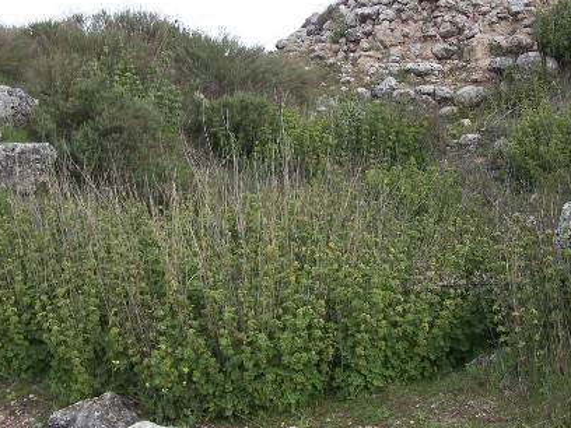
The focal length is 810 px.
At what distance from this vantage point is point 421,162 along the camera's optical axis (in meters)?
9.51

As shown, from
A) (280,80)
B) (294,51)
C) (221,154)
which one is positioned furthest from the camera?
(294,51)

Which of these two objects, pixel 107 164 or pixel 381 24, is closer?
pixel 107 164

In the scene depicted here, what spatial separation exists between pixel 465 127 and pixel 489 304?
18.4 ft

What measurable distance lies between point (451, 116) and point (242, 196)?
5592 millimetres

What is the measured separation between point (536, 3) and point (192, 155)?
743cm

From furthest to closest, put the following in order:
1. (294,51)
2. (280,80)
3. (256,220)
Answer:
(294,51)
(280,80)
(256,220)

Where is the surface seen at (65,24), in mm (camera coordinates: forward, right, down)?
(12283, -3371, -2903)

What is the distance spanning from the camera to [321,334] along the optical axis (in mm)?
4962

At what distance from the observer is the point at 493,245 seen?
5.68 metres

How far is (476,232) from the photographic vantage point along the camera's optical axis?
20.7 ft

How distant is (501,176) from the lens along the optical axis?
8.48 m

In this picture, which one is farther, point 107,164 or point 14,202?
point 107,164

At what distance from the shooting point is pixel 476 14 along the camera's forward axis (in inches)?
541

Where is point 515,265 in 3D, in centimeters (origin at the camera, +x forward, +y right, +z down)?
(514, 146, 32)

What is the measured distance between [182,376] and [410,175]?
365 centimetres

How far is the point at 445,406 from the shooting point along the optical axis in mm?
4827

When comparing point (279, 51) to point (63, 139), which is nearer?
point (63, 139)

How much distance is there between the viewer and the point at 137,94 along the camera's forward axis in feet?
33.7

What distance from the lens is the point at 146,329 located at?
526 cm

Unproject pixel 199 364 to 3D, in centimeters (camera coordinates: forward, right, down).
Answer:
(485, -50, 87)

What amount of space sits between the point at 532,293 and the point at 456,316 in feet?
1.83

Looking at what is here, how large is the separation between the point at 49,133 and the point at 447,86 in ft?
20.5
